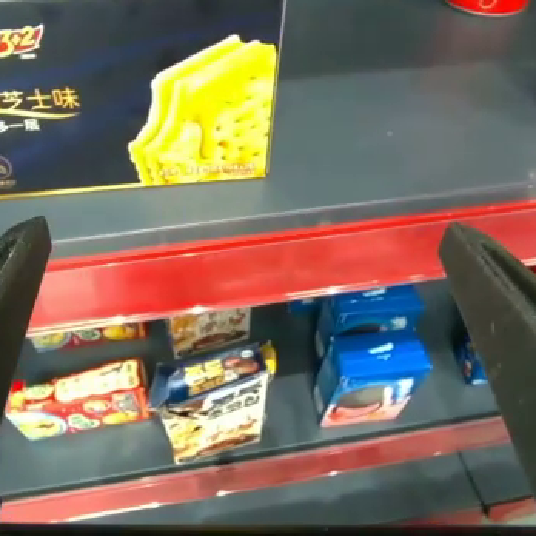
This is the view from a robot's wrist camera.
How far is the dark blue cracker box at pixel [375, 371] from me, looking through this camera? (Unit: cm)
49.7 cm
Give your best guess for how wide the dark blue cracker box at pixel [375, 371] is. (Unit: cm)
11.8 cm
